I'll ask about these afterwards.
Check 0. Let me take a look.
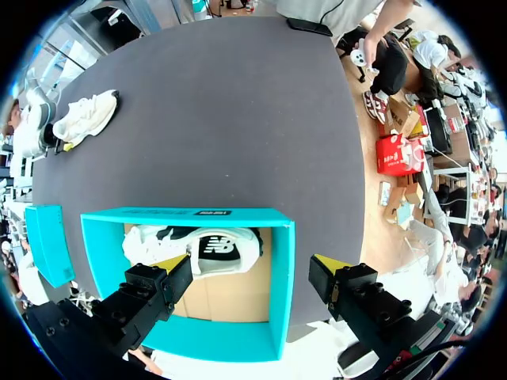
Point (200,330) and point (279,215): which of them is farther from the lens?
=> Probably point (200,330).
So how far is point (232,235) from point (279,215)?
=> I'd say 7.7 centimetres.
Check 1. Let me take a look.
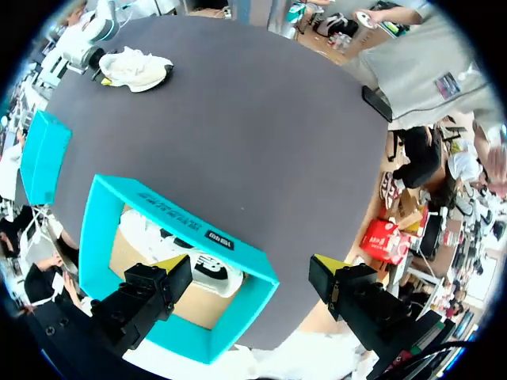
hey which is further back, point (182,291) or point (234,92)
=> Point (234,92) is the farther one.
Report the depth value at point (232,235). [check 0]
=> The depth is 24.1 centimetres.
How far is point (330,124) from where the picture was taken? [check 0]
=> It's roughly 34.0 centimetres from the lens.
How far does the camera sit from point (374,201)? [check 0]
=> Approximately 112.4 centimetres.
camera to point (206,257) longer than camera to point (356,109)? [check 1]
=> No
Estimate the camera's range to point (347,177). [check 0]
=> Close to 34.3 centimetres.
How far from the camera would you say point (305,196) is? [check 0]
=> 34.0 centimetres from the camera.
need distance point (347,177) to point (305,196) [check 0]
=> approx 11.8 centimetres
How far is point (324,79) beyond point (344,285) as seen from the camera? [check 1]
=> Point (324,79) is farther by 33.0 centimetres.
